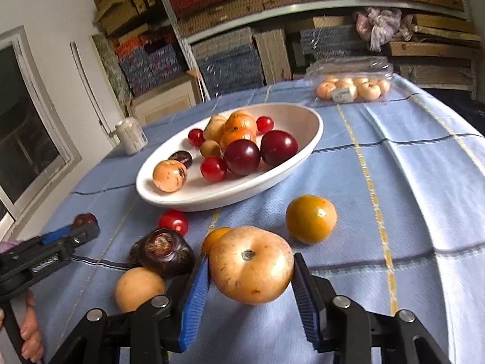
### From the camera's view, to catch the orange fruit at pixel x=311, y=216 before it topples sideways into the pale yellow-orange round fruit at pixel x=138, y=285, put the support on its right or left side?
left

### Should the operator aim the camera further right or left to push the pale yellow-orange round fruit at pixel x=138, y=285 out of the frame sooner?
right

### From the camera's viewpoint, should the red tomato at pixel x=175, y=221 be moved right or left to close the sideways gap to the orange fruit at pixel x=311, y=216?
right

